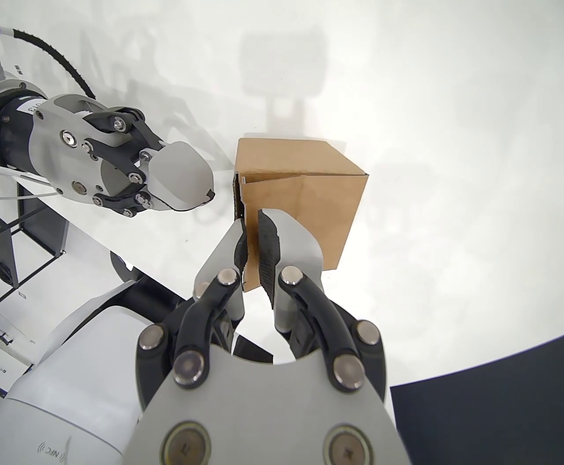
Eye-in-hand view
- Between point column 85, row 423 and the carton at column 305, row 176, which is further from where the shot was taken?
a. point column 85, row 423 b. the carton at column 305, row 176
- a
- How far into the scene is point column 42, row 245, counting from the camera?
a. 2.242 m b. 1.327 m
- b
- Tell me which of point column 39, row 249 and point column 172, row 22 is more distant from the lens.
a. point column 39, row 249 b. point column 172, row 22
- a
